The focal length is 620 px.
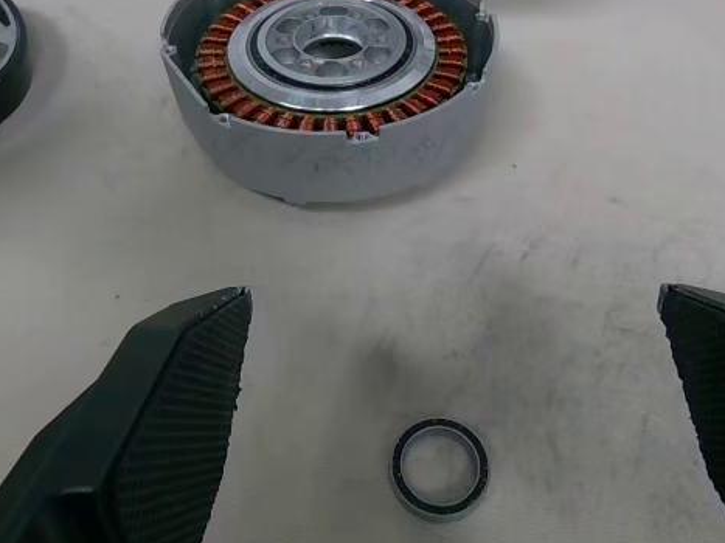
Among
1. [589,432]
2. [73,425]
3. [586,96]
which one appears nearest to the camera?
[73,425]

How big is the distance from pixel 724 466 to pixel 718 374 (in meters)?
0.012

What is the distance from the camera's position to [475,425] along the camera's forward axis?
5.16 inches

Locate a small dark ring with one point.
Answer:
[440, 467]

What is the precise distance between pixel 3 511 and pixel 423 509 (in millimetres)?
81

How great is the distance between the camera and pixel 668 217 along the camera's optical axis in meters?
0.166

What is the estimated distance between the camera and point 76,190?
17.0 cm

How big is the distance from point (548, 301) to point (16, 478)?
0.119 meters

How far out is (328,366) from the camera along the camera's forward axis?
0.456 ft

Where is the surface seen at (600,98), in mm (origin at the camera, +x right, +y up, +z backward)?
(78, 57, -194)

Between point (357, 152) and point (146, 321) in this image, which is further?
point (357, 152)

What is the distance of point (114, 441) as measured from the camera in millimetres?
62

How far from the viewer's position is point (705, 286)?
15.3 centimetres

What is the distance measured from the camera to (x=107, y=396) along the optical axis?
6.7 cm

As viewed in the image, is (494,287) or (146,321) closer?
(146,321)

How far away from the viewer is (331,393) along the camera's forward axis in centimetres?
13.5

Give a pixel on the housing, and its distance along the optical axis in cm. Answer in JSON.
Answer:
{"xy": [328, 75], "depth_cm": 16.6}

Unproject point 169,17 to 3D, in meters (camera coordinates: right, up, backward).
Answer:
(-0.054, 0.072, -0.170)

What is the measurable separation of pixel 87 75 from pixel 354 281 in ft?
0.397
